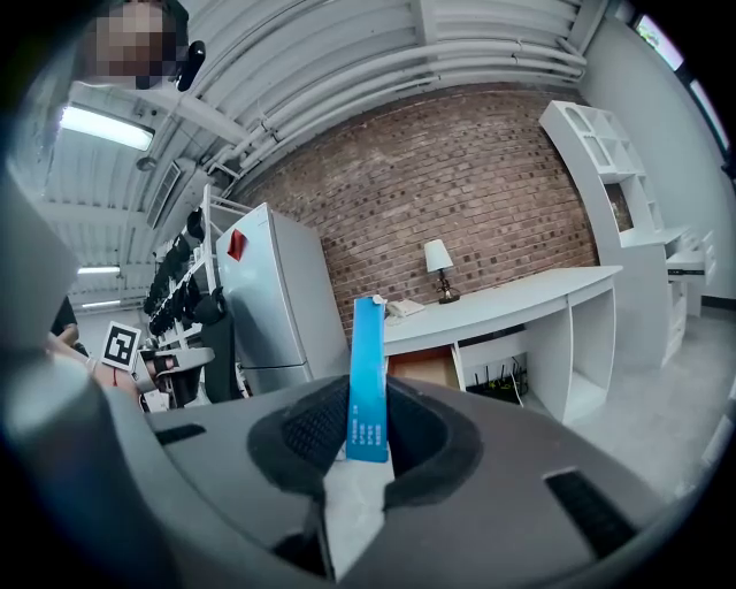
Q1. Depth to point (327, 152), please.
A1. About 1270 mm.

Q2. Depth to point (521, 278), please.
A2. About 943 mm.

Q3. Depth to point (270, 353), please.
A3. About 798 mm.

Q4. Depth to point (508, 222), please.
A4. About 939 mm.

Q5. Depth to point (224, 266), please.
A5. About 865 mm.

